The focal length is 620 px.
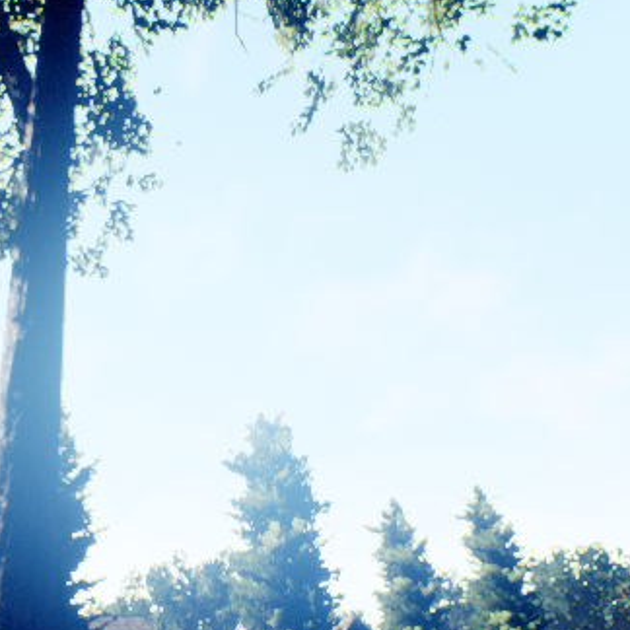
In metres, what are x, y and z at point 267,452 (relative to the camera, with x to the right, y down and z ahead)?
(-2.10, 5.93, 25.83)

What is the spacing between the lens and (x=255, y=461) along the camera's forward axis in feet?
83.1

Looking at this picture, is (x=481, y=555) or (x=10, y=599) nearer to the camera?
(x=10, y=599)

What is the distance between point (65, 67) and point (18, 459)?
4.52 metres

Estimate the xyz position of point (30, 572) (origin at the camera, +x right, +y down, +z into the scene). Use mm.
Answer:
(-2318, 2100, 4674)

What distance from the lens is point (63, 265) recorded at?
6.33 m

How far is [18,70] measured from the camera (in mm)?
7833

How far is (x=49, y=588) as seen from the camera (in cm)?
479

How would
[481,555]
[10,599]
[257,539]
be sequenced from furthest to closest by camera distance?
[481,555], [257,539], [10,599]

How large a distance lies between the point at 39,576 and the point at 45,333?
2.24 metres

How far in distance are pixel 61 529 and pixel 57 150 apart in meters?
15.3

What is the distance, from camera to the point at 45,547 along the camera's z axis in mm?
4863

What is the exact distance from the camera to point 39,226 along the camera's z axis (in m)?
6.26

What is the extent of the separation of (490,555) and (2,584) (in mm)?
32834

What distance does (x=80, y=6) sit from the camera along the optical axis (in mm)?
7452

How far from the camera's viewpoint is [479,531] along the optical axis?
34.9 m

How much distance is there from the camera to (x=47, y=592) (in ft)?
15.6

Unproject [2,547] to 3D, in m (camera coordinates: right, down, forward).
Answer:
(-2.54, 1.89, 4.68)

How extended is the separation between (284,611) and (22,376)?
2008cm

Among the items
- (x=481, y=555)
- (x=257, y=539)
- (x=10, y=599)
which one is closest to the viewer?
(x=10, y=599)

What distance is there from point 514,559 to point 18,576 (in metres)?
32.7
